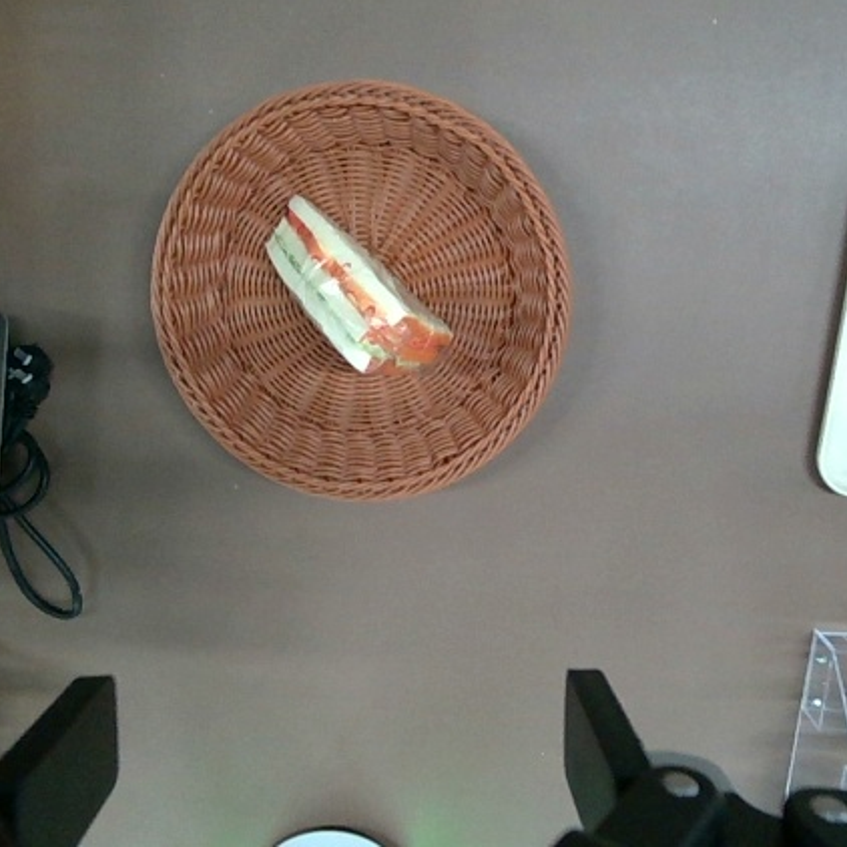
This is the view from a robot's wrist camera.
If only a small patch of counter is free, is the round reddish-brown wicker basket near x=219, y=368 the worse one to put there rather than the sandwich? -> yes
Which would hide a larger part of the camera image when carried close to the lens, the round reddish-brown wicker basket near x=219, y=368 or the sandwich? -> the round reddish-brown wicker basket
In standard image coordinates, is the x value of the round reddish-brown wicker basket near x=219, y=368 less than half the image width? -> yes
